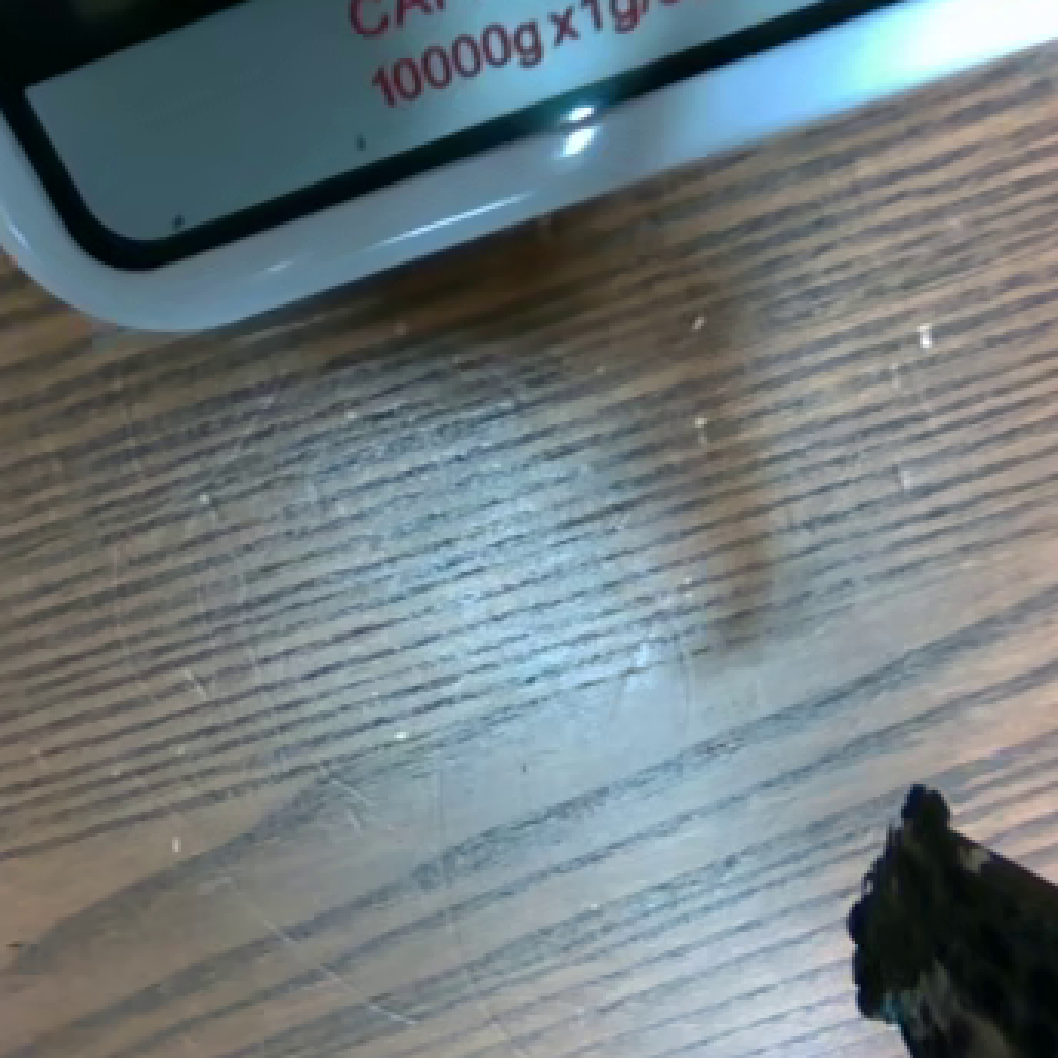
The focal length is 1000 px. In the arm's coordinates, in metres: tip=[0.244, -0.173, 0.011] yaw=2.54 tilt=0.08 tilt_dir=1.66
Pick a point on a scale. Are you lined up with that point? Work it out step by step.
Scale: pixel (232, 130)
Going straight down, the gripper lands at: (398, 712)
Error right in the picture ≈ -0.011 m
Error up in the picture ≈ 0.066 m
Picture right, in the arm's axes = (cos(yaw), sin(yaw)) = (cos(2.54), sin(2.54)) = (-0.824, 0.566)
Picture up, in the arm's axes = (-sin(yaw), cos(yaw)) = (-0.566, -0.824)
Move = error right × picture right + error up × picture up = -0.011 × (-0.824, 0.566) + 0.066 × (-0.566, -0.824) = (-0.028, -0.061) m
Target = tip + move = (0.244, -0.173) + (-0.028, -0.061) = (0.216, -0.234) m
Length of the move = √((-0.028)² + (-0.061)²) = 0.067 m
Lined up (within 0.02 m)? 0.067 ≥ 0.02, so no
